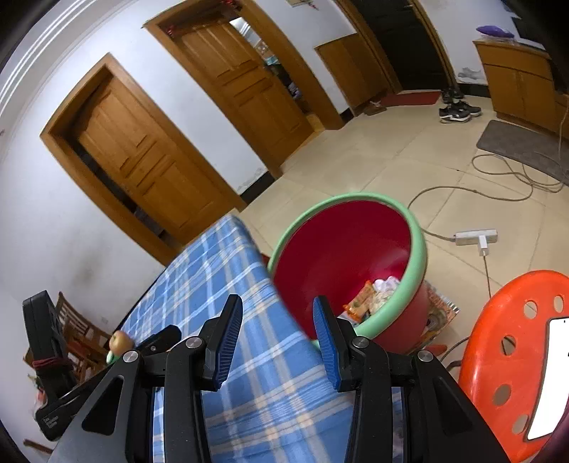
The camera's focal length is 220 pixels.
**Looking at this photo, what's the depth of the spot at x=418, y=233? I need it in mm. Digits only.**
209

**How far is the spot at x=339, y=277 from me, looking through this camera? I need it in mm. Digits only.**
450

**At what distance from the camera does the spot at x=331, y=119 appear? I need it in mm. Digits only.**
2036

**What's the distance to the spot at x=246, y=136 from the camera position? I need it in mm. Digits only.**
1751

